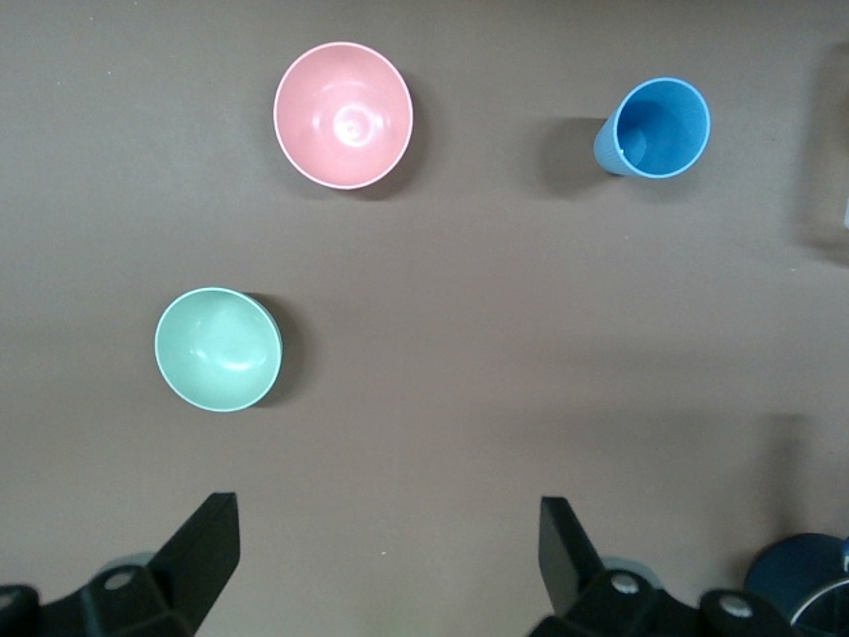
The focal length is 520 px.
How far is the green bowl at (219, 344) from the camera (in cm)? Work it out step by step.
Actual size ≈ 13.0 cm
Opposite edges: (155, 349), (281, 349)
Size in the image = 281 − 155 = 126 px
Depth = focal length × actual size ÷ size in the image = 520 × 13.0 ÷ 126 = 53.7 cm
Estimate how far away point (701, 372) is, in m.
0.58
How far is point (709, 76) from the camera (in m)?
0.53
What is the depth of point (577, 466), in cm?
60.5
